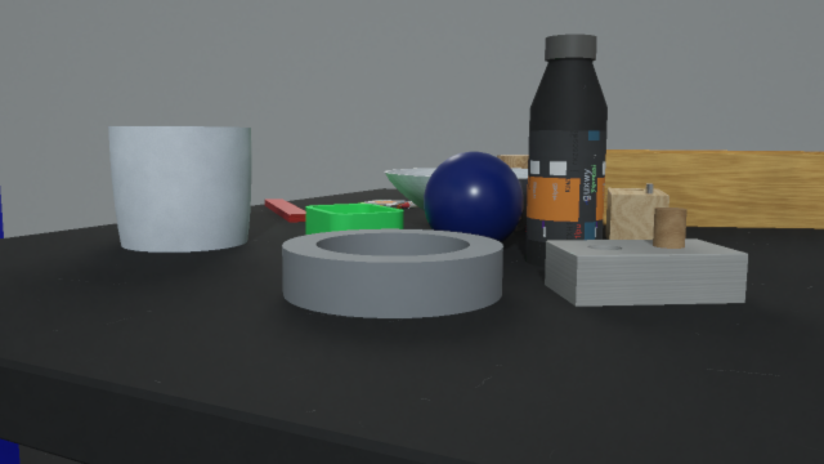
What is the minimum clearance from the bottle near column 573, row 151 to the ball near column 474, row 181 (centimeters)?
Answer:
About 1.1 centimetres.
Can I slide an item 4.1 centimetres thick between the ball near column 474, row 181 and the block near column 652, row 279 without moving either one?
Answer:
Yep.
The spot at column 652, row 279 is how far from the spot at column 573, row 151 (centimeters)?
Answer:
About 10.6 centimetres.
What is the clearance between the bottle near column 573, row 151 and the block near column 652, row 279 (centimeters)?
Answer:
About 4.2 centimetres.
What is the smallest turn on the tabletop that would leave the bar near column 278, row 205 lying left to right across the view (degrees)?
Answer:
About 71 deg.
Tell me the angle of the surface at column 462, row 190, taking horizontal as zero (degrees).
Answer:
About 73 deg.
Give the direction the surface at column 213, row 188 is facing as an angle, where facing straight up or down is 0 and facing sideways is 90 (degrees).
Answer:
About 87 deg.
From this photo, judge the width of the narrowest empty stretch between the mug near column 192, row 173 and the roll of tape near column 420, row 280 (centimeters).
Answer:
About 11.8 centimetres.
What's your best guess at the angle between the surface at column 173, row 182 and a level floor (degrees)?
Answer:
About 88 deg.
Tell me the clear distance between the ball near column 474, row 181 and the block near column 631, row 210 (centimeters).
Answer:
About 6.7 centimetres.
